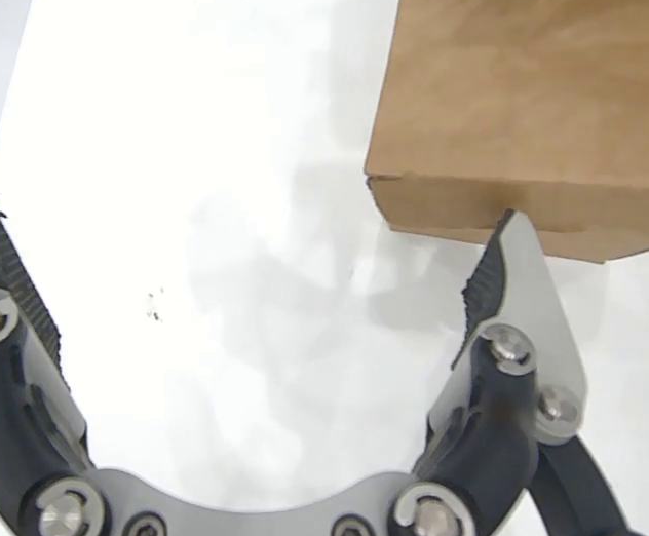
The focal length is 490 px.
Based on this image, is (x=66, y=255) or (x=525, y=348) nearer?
(x=525, y=348)

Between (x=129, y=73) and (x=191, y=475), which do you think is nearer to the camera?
(x=191, y=475)

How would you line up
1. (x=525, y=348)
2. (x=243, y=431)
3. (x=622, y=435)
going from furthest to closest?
(x=243, y=431), (x=622, y=435), (x=525, y=348)

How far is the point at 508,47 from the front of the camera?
0.131 meters

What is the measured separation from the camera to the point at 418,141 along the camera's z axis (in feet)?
0.442

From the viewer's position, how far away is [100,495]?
6.0 cm

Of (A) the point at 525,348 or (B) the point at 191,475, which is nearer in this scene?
(A) the point at 525,348

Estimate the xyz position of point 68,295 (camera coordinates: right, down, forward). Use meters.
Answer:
(-0.134, 0.016, 0.247)

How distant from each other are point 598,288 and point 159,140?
0.673 ft

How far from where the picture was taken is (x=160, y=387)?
233mm

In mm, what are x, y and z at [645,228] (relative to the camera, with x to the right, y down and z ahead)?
(84, -11, 140)

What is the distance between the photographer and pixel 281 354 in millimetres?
222

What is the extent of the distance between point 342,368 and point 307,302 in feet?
0.100

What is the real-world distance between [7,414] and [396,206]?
11.8 centimetres

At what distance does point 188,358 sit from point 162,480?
55mm

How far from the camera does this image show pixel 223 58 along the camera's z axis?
9.44 inches

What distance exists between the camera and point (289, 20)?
234mm

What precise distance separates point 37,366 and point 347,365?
0.149 m

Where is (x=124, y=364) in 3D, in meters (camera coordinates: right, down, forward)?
(-0.097, 0.048, 0.237)

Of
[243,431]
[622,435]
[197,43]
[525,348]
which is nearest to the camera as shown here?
[525,348]

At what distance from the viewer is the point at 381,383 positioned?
0.213m

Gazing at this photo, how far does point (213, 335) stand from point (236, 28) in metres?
0.156

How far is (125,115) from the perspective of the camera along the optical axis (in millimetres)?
249
